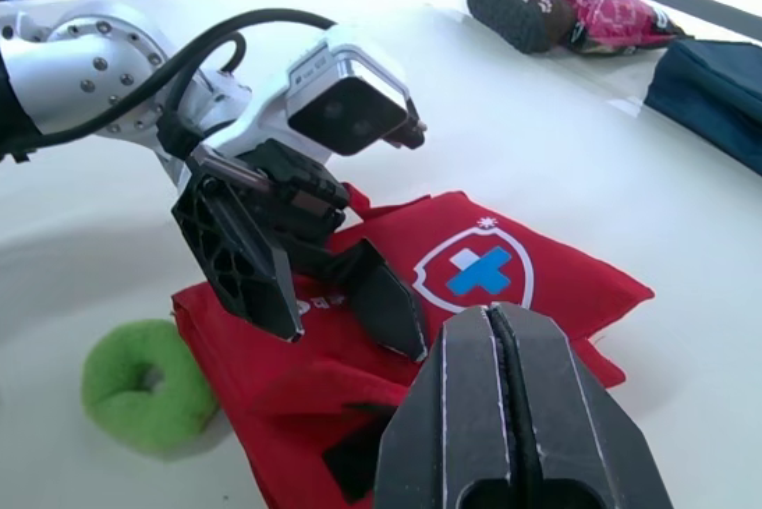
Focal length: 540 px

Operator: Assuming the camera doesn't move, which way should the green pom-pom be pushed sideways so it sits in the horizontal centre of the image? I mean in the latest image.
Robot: Right
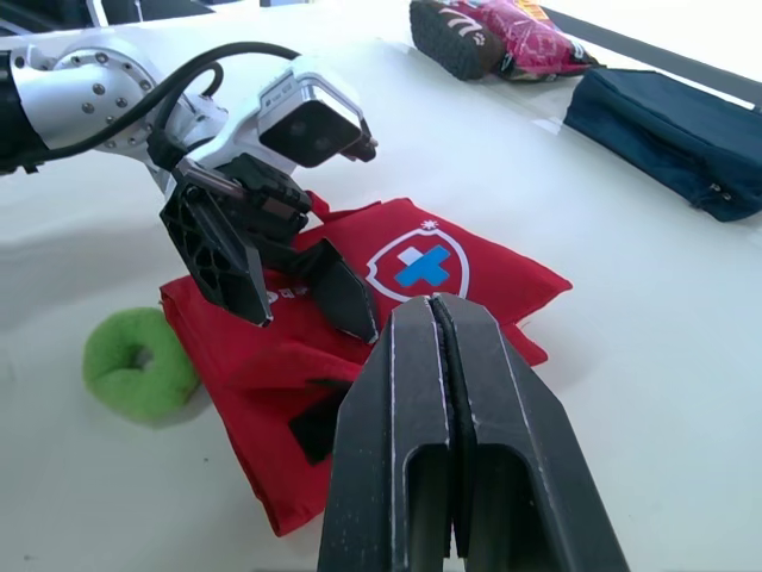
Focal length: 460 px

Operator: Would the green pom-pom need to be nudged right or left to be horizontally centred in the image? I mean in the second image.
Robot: Right
